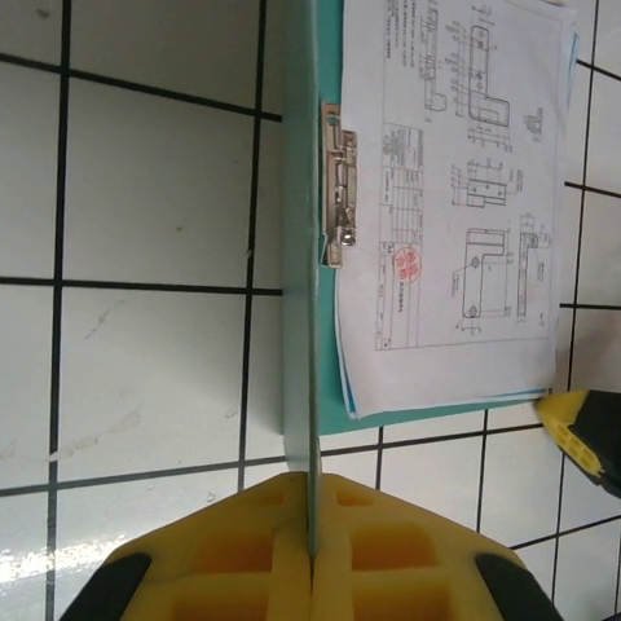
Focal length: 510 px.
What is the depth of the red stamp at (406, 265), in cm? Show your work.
Real size ≈ 2.2 cm
Opposite edges: (406, 247), (406, 281)
Size in pixels = 281 − 247 = 34 px
Distance from the camera = focal length × real size / size in pixels = 510 × 2.2 / 34 = 33.0 cm
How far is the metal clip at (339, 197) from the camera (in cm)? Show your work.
Real size ≈ 9.5 cm
Opposite edges: (339, 107), (340, 265)
Size in pixels = √((340 − 339)² + (265 − 107)²) = 158 px
Distance from the camera = focal length × real size / size in pixels = 510 × 9.5 / 158 = 30.7 cm
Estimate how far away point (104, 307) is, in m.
0.253
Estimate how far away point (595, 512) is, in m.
0.466
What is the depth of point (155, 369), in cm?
26.7
